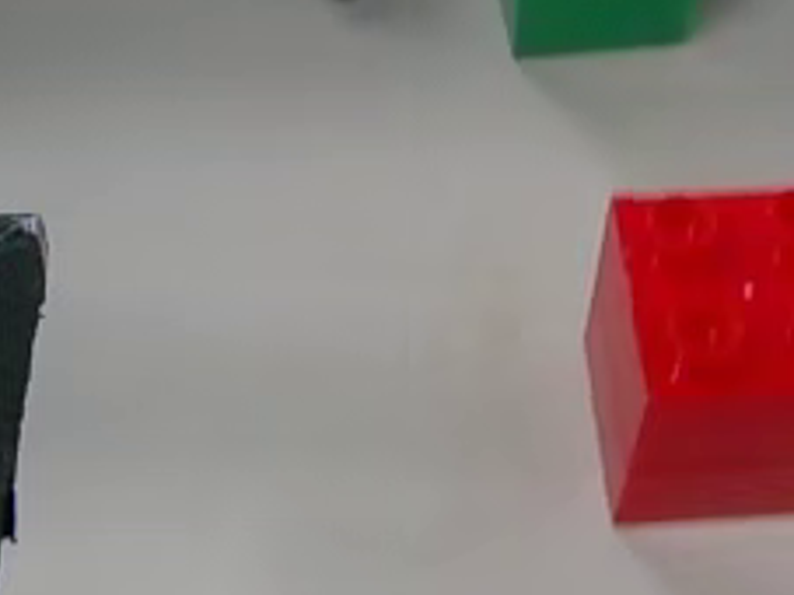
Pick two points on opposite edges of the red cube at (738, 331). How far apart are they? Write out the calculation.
True size ≈ 4.4 cm
Edge pixels: (731, 195), (748, 513)
Size in pixels = √((748 - 731)² + (513 - 195)²) = 318 px
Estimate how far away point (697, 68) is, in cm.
24.1
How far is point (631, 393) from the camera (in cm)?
17.6
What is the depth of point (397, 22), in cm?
24.7
